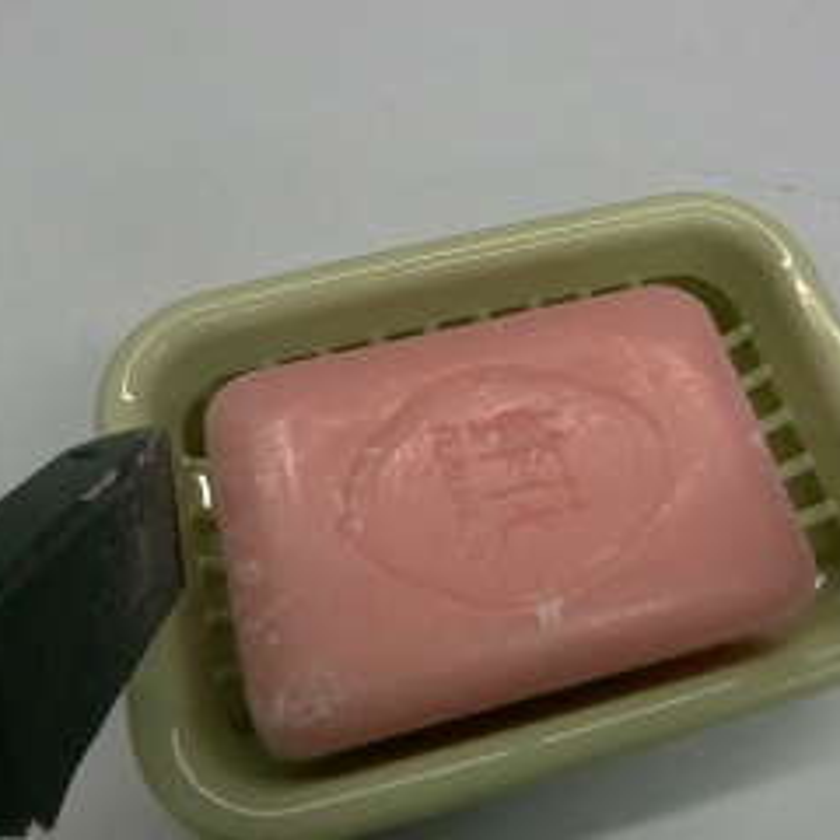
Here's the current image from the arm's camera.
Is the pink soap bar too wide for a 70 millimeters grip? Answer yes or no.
No.
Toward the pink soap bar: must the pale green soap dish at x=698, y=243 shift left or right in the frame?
Left.
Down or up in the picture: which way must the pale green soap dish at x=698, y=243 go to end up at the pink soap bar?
Down.
